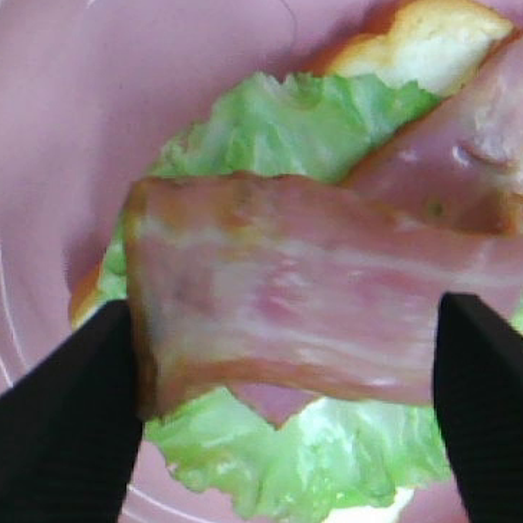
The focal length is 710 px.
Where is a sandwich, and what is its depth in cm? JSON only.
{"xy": [292, 239], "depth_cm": 12.1}
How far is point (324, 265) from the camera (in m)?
0.124
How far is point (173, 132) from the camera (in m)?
0.182
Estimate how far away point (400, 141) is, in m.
0.173
